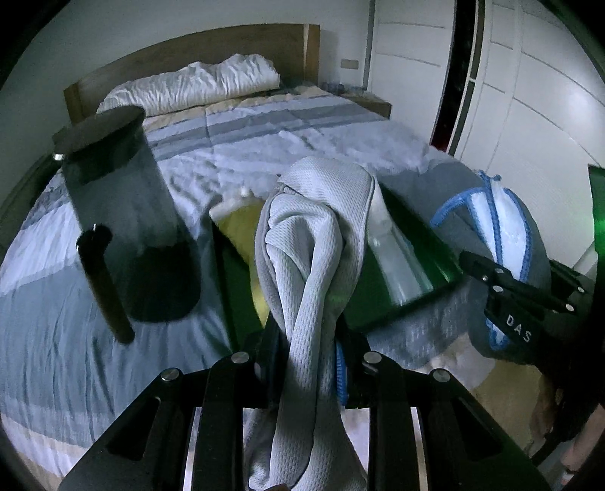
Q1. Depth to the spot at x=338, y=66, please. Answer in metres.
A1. I'd estimate 1.37 m.

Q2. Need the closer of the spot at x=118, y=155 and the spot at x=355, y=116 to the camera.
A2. The spot at x=118, y=155 is nearer the lens.

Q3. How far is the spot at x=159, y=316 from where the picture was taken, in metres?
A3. Maybe 0.25 m.

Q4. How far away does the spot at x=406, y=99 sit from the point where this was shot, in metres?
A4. It's roughly 1.28 m from the lens.

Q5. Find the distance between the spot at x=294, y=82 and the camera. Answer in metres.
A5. 1.19 m from the camera.

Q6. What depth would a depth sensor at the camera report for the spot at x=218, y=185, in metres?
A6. Depth: 0.43 m.

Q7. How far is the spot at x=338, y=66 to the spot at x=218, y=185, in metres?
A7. Straight line: 1.71 m.

